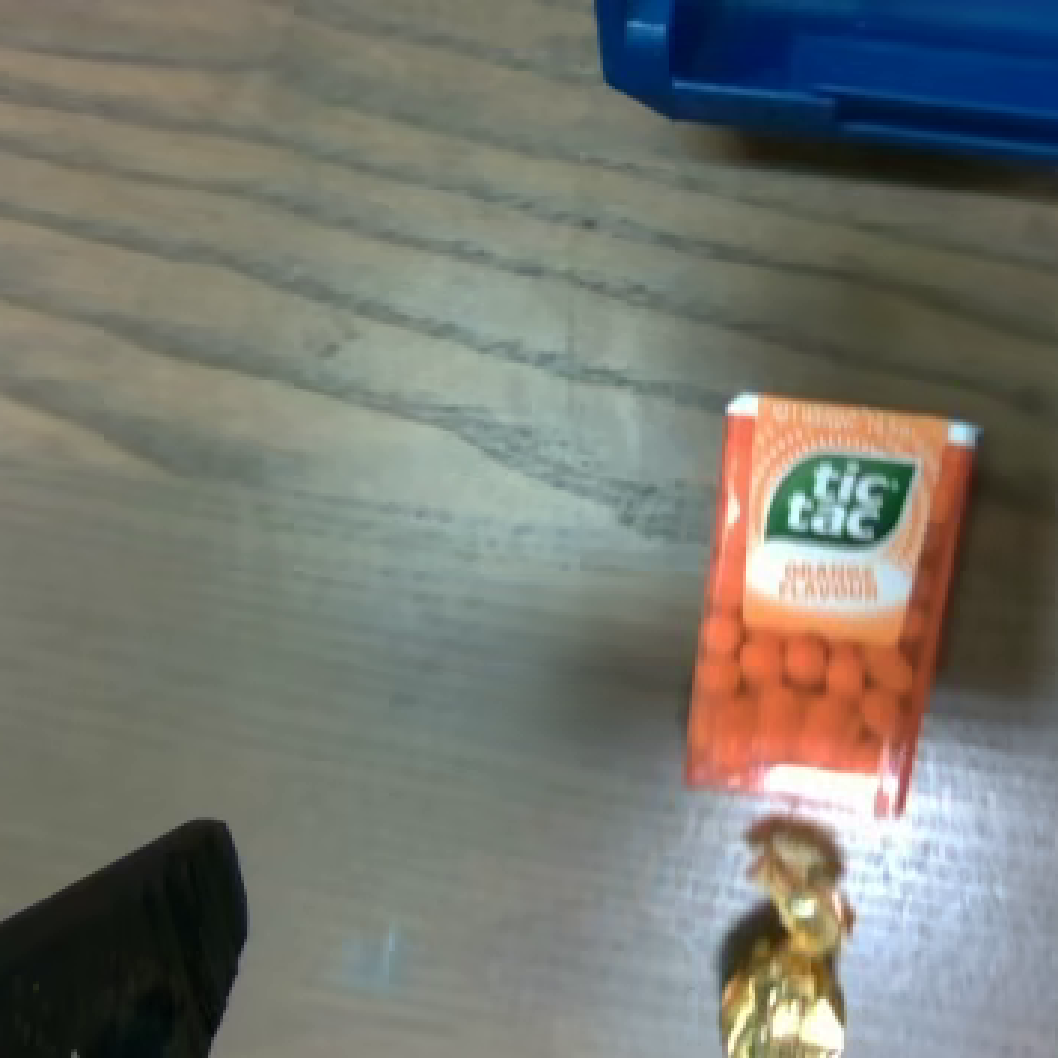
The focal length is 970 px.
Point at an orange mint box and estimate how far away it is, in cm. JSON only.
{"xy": [842, 476], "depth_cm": 14.6}
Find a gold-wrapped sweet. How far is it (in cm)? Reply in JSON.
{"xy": [783, 1005], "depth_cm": 16.0}
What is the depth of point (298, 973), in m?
0.18
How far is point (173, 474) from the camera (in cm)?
17.5
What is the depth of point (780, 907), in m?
0.16
